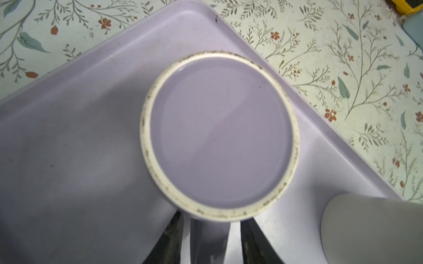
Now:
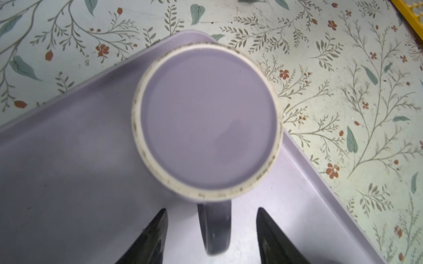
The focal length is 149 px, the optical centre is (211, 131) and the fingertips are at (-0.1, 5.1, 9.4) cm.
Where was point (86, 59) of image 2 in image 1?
[90, 31]
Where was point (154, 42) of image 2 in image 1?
[152, 14]
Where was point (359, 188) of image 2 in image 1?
[356, 128]
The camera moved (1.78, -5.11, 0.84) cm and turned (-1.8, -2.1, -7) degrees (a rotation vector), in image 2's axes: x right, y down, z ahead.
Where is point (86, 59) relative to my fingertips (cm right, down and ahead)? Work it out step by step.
In image 1: (90, 31)
Lens distortion: small
Corrected for the turn = (90, 31) rotated by (1.8, 2.1, 7) degrees = (109, 13)
Shift in y = 13 − 59 = -46 px
Pixels from centre = 13 − 131 = -118 px
Depth = (focal length × move down − pixels from centre × move ahead) / shift = (149 × (-5.11) − (-118) × 0.84) / (-46) = (-761.39 − (-99.12)) / (-46) = -662.27 / (-46) = 14.4 cm
Right of the camera ≈ -12.2 cm
Down from the camera ≈ -6.6 cm
From the fingertips = (right, down, depth) − fingertips = (-12.2, -6.6, 14.4) − (-0.1, 5.1, 9.4) = (-12.1, -11.7, 5.0) cm
Would closing now pinch that exact spot? no
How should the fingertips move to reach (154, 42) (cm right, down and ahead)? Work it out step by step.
In image 1: (152, 14)
Lens distortion: small
Corrected for the turn = (152, 14) rotated by (1.8, 2.1, 7) degrees = (172, 2)
Shift in y = 2 − 42 = -40 px
Pixels from centre = 2 − 131 = -129 px
Depth = (focal length × move down − pixels from centre × move ahead) / shift = (149 × (-5.11) − (-129) × 0.84) / (-40) = (-761.39 − (-108.36)) / (-40) = -653.03 / (-40) = 16.3 cm
Right of the camera ≈ -6.3 cm
Down from the camera ≈ -9.1 cm
From the fingertips = (right, down, depth) − fingertips = (-6.3, -9.1, 16.3) − (-0.1, 5.1, 9.4) = (-6.2, -14.2, 6.9) cm
Would closing now pinch that exact spot? no
